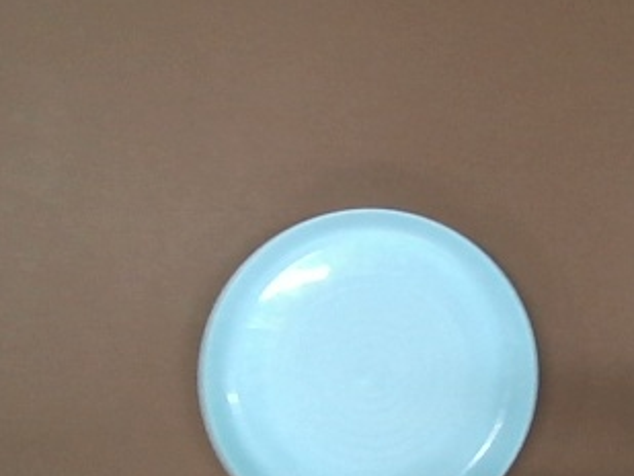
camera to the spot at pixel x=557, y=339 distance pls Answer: Approx. 0.449 metres
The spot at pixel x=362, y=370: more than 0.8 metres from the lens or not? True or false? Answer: False
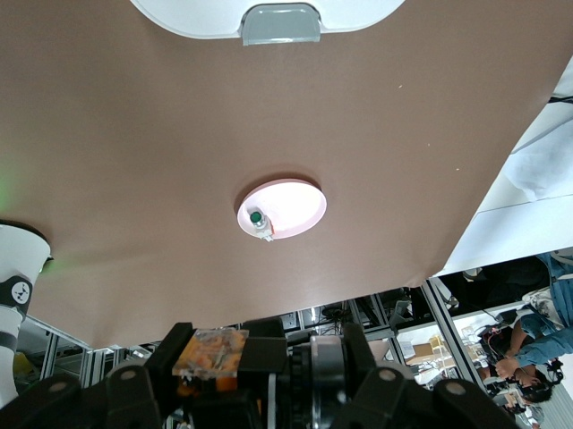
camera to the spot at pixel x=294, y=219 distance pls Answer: Approx. 0.756 metres
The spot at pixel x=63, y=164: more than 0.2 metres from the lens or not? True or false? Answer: True
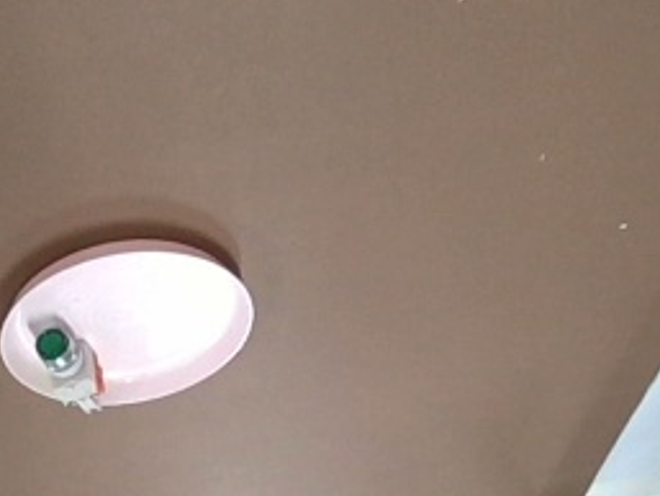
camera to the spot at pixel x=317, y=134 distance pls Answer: Approx. 0.631 metres
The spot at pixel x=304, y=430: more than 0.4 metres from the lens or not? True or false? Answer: True
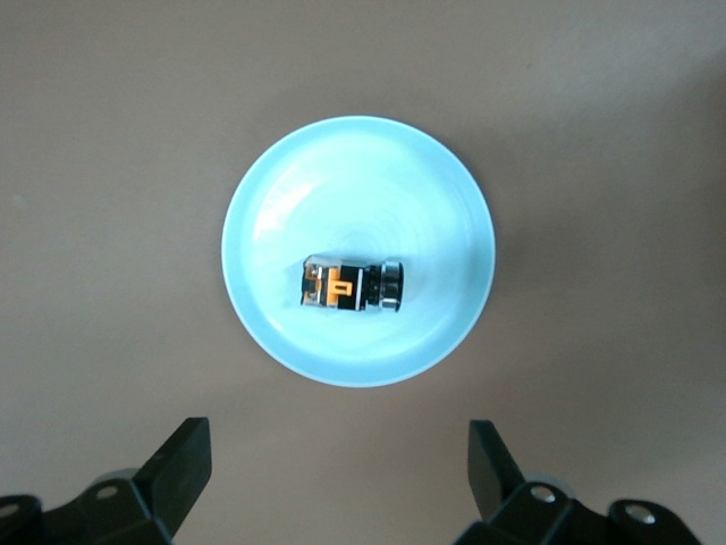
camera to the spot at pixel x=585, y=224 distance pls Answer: Approx. 0.313 metres
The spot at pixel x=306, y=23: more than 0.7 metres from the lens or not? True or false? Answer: False
